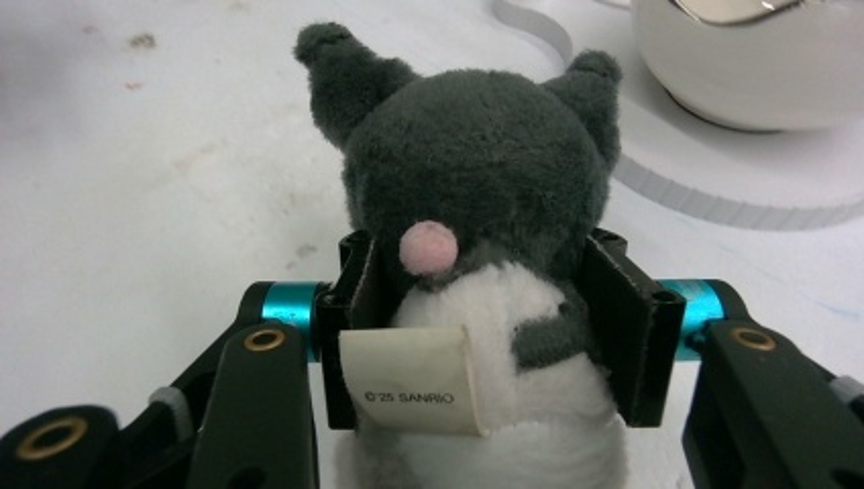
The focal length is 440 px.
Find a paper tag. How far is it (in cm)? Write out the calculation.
Location: (406, 363)
Opposite edges: (348, 384), (472, 380)
Span in pixels = sqrt((472 - 348)^2 + (384 - 380)^2) = 124 px
True span ≈ 1.7 cm
Distance from the camera = focal length * true span / span in pixels = 440 * 1.7 / 124 = 6.0 cm
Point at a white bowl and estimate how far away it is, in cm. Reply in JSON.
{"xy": [757, 62], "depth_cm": 16.8}
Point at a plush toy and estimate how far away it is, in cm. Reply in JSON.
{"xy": [481, 149], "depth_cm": 6.9}
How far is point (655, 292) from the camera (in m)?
0.070
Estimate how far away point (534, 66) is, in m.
0.270
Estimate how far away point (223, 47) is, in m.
0.302
